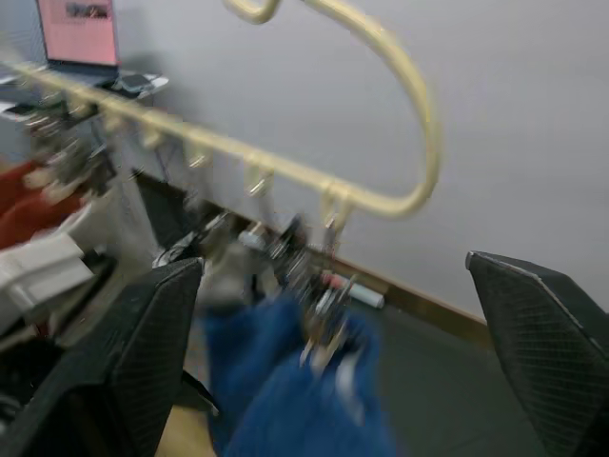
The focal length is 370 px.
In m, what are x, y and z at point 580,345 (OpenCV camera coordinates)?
(0.047, 0.021, 0.064)

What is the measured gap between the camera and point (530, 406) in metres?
0.077

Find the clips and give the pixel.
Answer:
[319,315]

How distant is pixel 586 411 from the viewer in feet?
0.207

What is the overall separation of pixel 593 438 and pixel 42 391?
93 mm

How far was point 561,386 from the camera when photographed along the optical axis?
6.8 centimetres

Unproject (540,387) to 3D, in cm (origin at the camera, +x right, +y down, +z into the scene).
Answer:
(4.7, 3.3, 7.4)

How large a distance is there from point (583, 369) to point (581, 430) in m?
0.011

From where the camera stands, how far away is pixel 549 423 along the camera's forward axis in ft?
0.234

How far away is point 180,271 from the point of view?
9.1cm

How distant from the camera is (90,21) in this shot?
1053mm

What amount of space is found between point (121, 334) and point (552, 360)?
80mm

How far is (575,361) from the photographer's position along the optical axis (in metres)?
0.065

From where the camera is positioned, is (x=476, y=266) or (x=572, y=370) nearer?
(x=572, y=370)

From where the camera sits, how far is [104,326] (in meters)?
0.069
